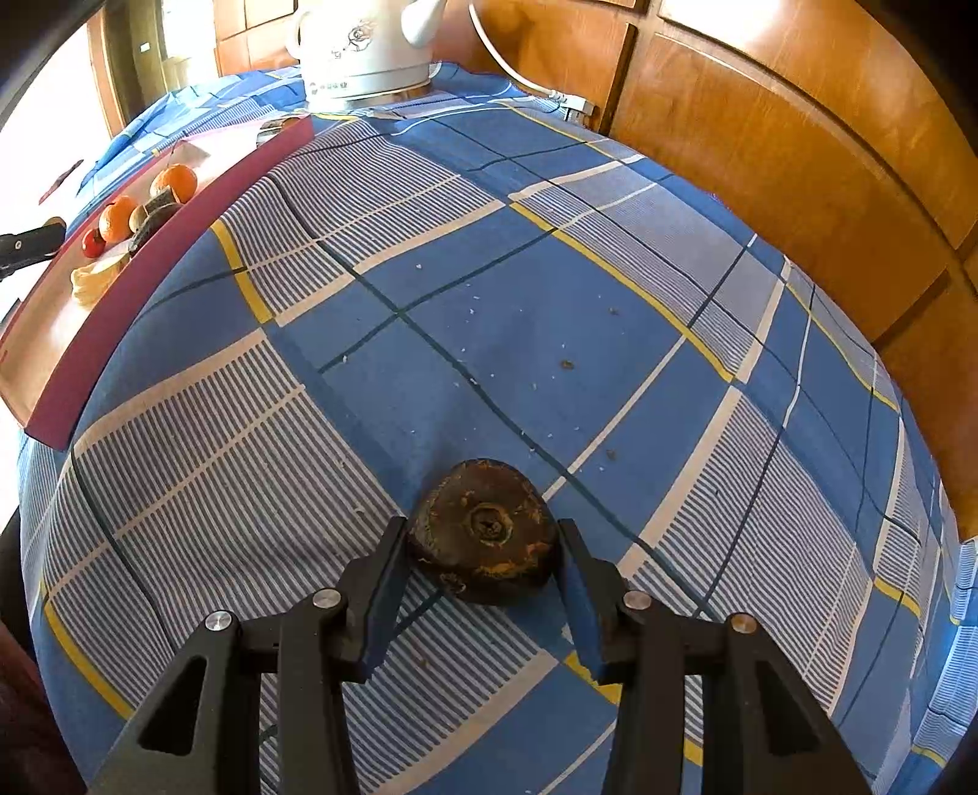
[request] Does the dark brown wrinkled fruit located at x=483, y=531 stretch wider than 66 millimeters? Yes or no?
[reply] No.
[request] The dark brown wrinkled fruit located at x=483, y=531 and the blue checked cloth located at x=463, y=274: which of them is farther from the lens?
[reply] The blue checked cloth.
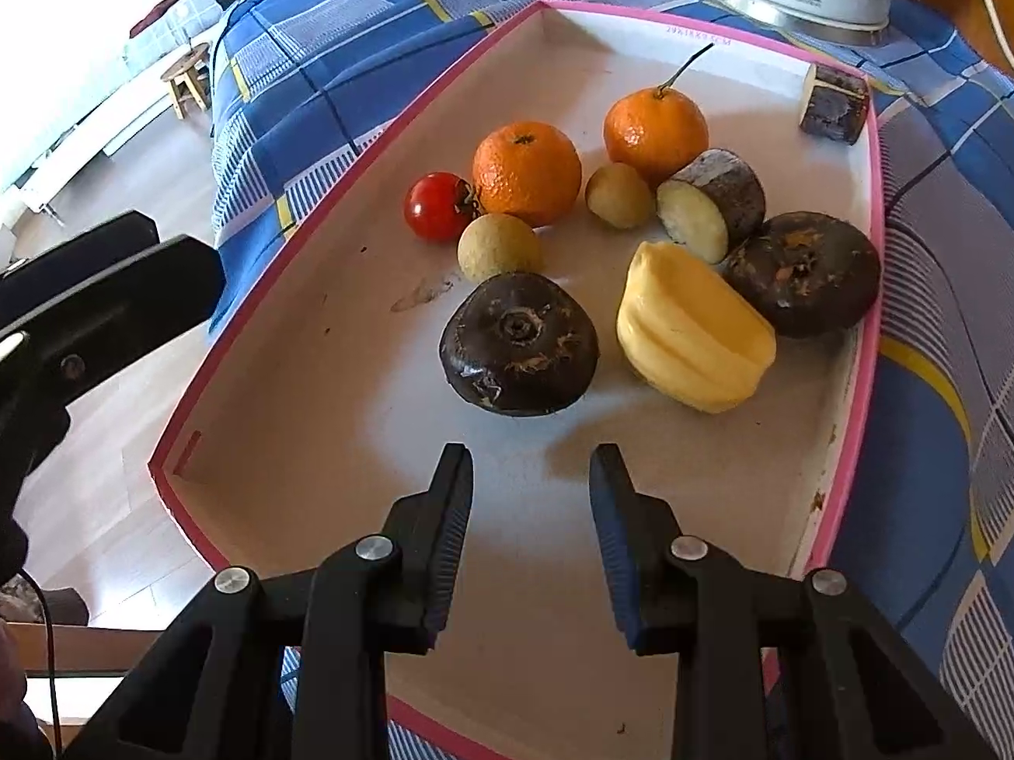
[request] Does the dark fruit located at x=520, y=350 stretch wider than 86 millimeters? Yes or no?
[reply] No.
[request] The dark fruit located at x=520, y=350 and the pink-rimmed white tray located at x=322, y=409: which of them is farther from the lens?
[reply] The pink-rimmed white tray.
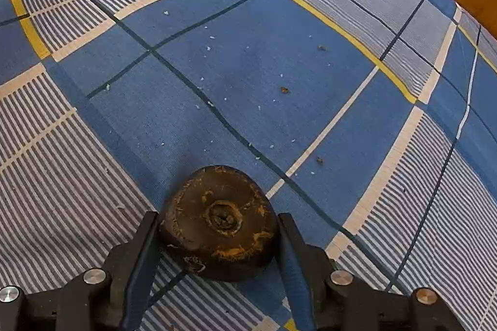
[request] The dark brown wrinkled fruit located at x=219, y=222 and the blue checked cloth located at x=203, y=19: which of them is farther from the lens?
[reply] The blue checked cloth.
